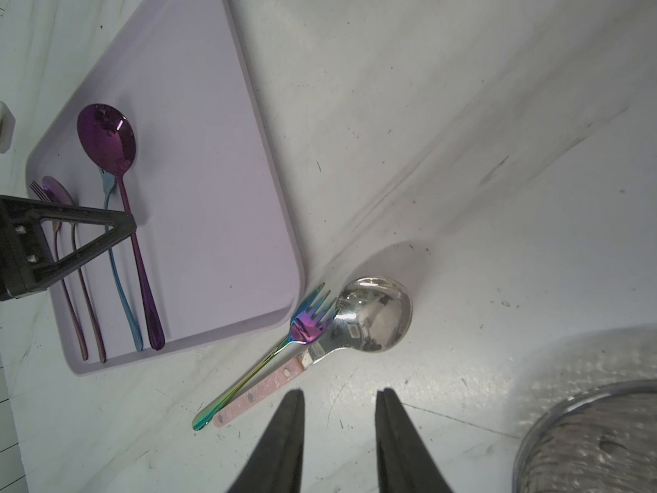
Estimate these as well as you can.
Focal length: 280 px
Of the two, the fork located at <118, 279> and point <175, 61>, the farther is the fork located at <118, 279>.
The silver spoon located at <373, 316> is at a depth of 148 mm.
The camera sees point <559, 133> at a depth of 121 mm.
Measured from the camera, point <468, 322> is 145 mm away.
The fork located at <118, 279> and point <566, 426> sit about 382 mm from each other.
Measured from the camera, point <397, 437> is 70 mm away.
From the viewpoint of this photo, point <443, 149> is 145 mm away.
